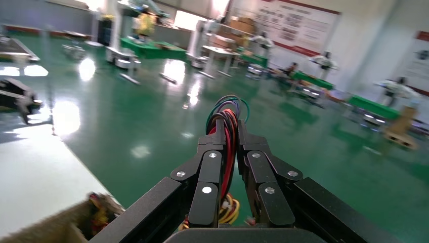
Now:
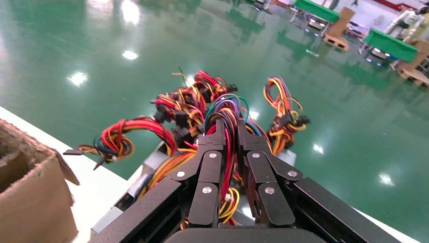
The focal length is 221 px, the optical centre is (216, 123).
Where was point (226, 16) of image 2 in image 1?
[279, 108]
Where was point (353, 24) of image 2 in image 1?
[418, 121]
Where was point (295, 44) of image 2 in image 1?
[350, 138]
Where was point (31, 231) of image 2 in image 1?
out of view
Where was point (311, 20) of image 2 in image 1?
[367, 116]
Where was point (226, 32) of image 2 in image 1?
[280, 122]
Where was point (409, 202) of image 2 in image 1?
out of view
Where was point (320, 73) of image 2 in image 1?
[382, 171]
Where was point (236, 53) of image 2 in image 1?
[289, 144]
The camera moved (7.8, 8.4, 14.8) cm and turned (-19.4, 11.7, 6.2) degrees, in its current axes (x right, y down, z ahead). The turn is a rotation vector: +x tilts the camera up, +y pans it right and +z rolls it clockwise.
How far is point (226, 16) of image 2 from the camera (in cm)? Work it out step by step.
Same point in image 1: (279, 108)
Lens distortion: small
Corrected for the turn = (279, 108) rotated by (19.4, -11.7, -6.2) degrees = (229, 25)
Parallax in y = 25 - 16 = 9 px, too small to triangulate
Estimated depth ≈ 370.3 cm
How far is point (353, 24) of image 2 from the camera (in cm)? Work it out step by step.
Same point in image 1: (418, 121)
Lens distortion: small
Corrected for the turn = (418, 121) rotated by (19.4, -11.7, -6.2) degrees = (353, 30)
Parallax in y = 30 - 24 = 6 px, too small to triangulate
Estimated depth ≈ 497.2 cm
